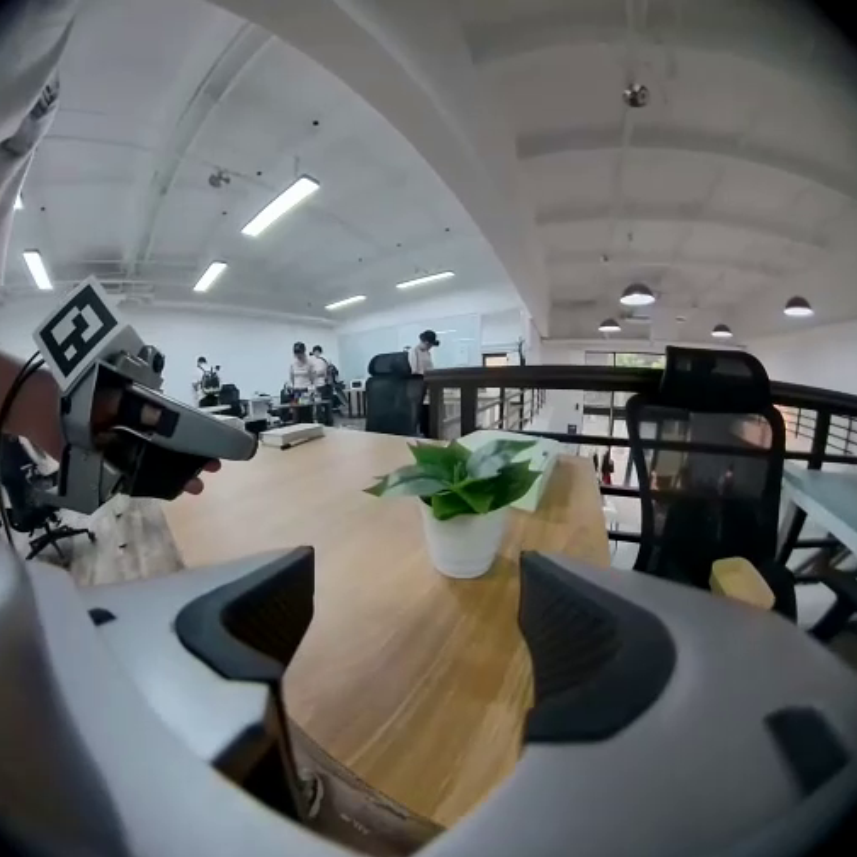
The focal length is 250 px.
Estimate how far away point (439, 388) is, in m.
0.98
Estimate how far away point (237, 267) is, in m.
4.04
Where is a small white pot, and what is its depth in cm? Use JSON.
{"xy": [465, 539], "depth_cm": 25.0}
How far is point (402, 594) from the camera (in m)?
0.24
